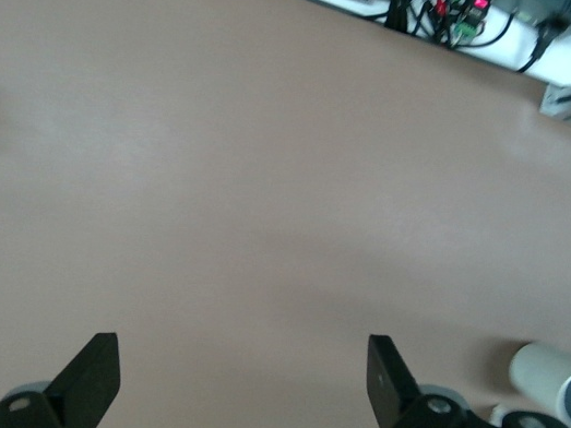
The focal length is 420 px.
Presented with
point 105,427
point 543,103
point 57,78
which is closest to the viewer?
point 57,78

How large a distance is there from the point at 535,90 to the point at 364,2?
0.272m

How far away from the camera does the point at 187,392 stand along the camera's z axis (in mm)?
567

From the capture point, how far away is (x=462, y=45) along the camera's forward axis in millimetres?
582

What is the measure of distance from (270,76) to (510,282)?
1.452 ft

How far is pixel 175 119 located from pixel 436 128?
1.160ft

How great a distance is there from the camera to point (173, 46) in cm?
53.8

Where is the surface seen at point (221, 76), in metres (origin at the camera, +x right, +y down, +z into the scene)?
(-0.085, -0.180, 0.547)

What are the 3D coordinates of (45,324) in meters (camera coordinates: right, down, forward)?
(-0.313, 0.144, 0.539)

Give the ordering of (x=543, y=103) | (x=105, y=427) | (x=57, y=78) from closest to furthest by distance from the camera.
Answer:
(x=57, y=78) → (x=105, y=427) → (x=543, y=103)

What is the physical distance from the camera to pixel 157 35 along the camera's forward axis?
0.535m

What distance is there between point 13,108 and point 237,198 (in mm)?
307

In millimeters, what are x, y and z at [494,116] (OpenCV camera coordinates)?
(291, -137, 595)

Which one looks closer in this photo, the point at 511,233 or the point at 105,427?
the point at 105,427

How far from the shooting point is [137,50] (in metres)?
0.533

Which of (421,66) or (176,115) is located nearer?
(176,115)

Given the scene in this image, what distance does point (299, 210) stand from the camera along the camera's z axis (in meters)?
0.570

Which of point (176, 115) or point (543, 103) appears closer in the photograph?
point (176, 115)

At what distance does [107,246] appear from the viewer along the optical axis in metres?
0.543

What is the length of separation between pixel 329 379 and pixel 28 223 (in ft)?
1.473

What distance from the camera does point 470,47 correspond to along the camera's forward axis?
584 millimetres

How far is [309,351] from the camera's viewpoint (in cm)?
58.3

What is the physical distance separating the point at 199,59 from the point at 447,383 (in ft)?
1.844
